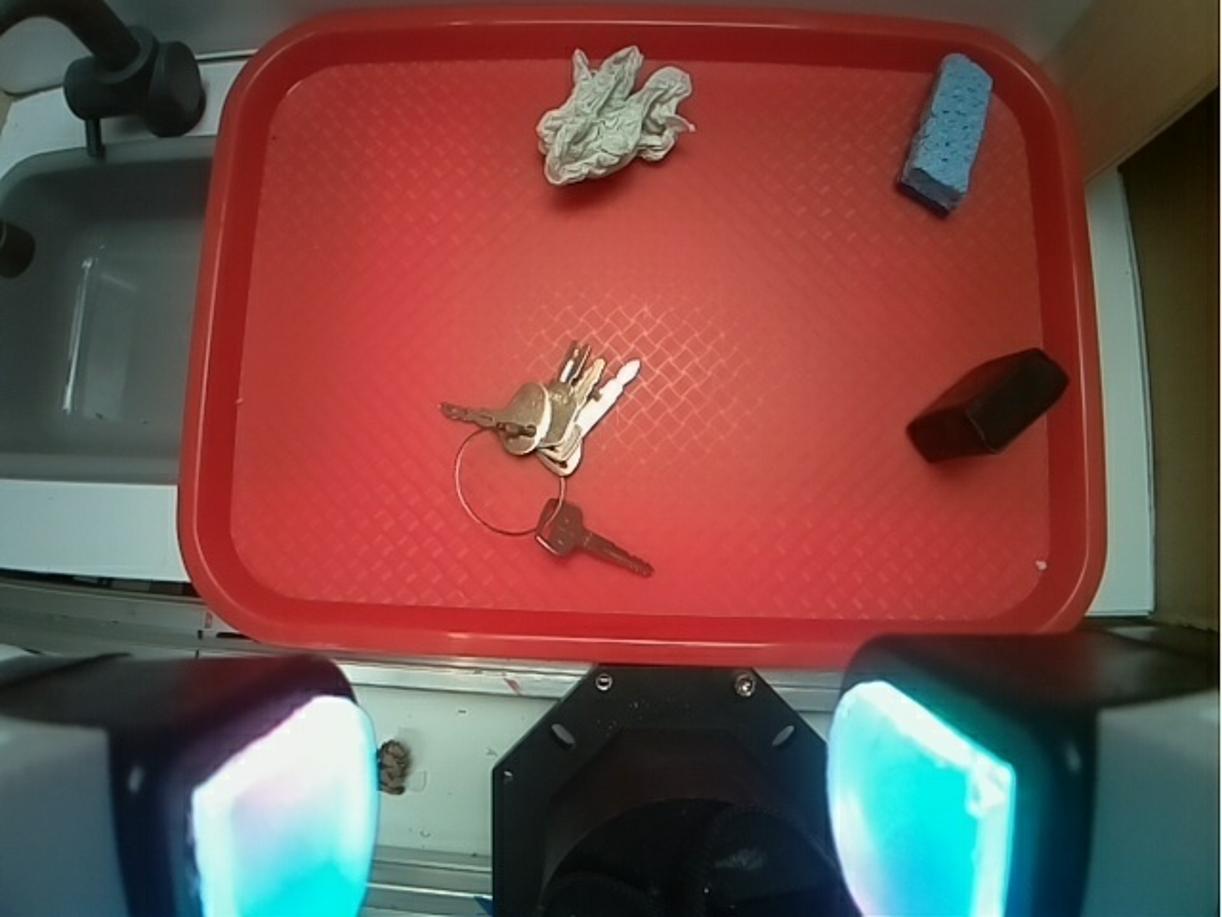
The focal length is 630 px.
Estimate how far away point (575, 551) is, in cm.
28.3
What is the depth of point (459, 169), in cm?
30.0
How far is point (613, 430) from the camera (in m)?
0.287
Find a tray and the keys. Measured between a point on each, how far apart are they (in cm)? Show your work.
Tray: at (289, 289), depth ≈ 29.8 cm
Keys: at (543, 430), depth ≈ 28.4 cm
Difference across the image ≈ 14.2 cm
Depth difference = 29.8 - 28.4 = 1.4 cm
Distance = √(difference across the image² + depth difference²) = √(14.2² + 1.4²) = 14.3 cm
